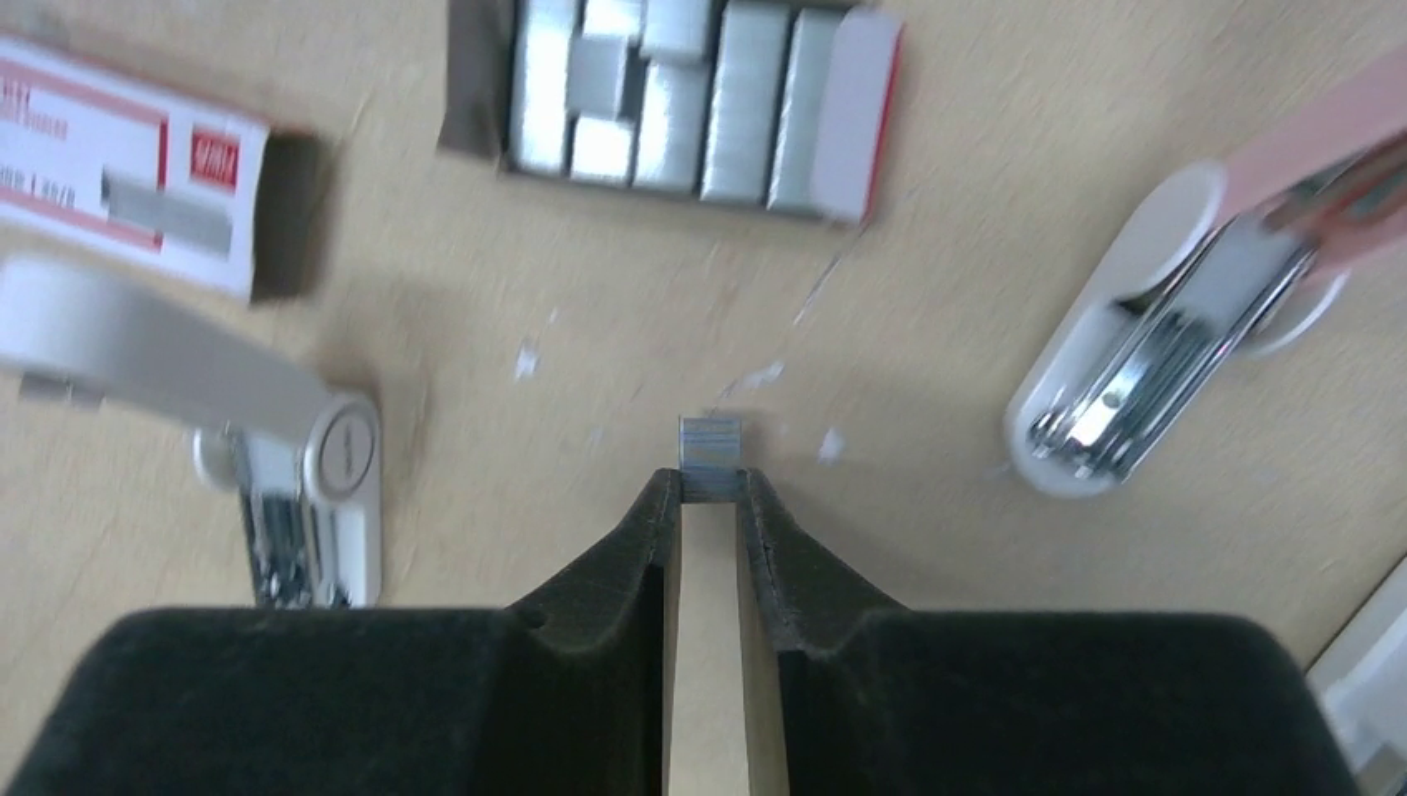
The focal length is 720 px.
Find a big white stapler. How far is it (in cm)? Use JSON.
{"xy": [1238, 247], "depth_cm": 12.1}
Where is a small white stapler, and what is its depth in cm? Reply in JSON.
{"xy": [100, 340], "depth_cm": 10.1}
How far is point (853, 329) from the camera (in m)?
0.154
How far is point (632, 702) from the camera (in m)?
0.062
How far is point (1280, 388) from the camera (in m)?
0.148
